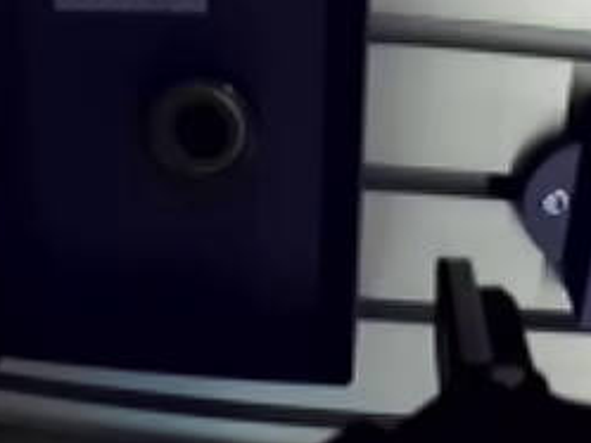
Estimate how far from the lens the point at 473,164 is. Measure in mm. The camera is 290 mm from the point at 473,164.
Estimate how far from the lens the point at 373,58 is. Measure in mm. The camera is 280 mm from the point at 373,58.
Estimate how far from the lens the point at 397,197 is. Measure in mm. The camera is 299 mm from the point at 397,197.
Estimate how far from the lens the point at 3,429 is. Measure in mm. The camera is 361 mm from the point at 3,429.
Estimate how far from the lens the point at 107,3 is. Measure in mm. The camera is 274 mm from the point at 107,3.
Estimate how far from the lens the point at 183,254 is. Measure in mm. The camera is 308 mm from the point at 183,254.
